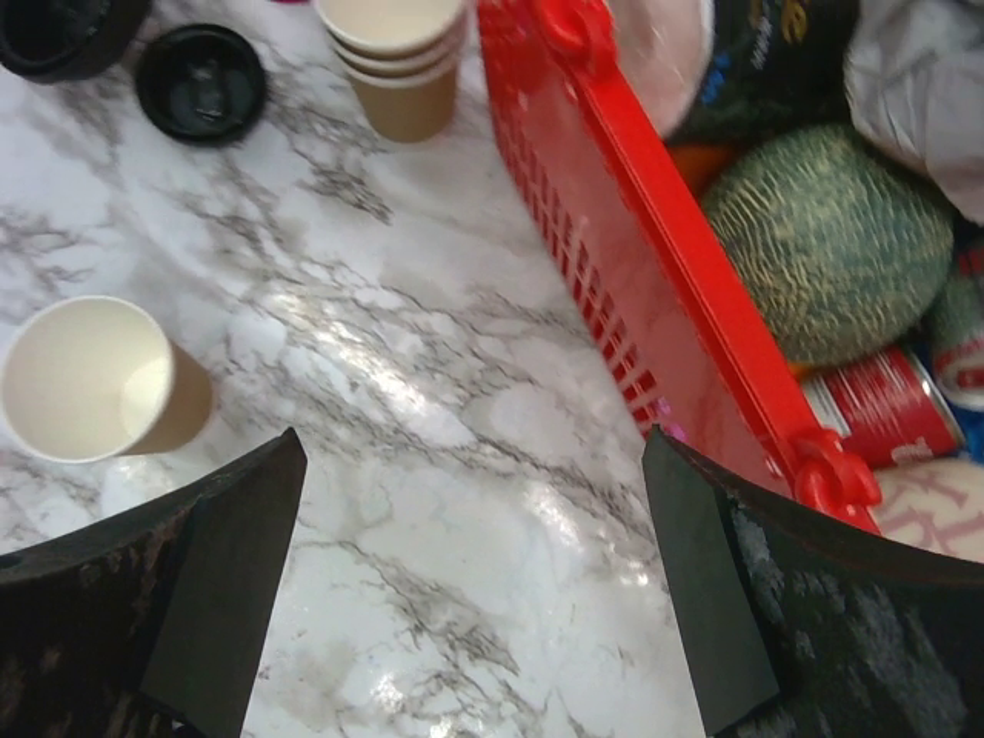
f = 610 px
how far away is the black lid located at column 200, row 76 from the camera in this shot 43.6 centimeters.
The gripper tips — how far from the red basket located at column 732, row 398? 8.7 centimeters.
Along the tool's pointing axis, how far past the tip is the red can located at column 883, row 403? 10.4 centimeters.
Is the black lid located at column 200, row 76 located on the left relative to the gripper in this image? Write 1 for yes and 0 for no. 1
